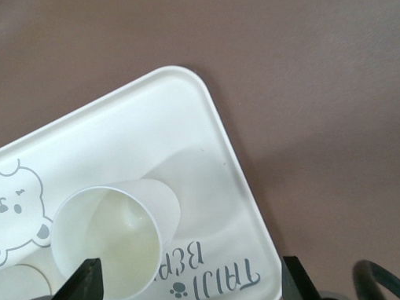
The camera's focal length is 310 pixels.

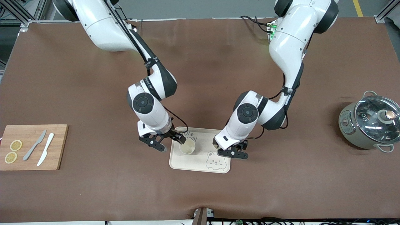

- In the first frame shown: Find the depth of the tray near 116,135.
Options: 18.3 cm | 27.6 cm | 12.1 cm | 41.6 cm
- 27.6 cm
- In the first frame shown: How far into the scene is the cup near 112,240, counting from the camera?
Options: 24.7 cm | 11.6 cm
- 24.7 cm
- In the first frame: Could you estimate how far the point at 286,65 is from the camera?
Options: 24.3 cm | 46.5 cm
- 24.3 cm
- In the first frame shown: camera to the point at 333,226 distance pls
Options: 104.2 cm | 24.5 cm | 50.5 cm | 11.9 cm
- 24.5 cm
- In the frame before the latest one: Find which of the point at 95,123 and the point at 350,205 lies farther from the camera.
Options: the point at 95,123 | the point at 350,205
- the point at 95,123
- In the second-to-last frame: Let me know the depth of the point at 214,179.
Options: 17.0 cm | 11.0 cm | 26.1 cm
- 26.1 cm
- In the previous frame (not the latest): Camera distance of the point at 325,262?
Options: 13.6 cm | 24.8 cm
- 24.8 cm
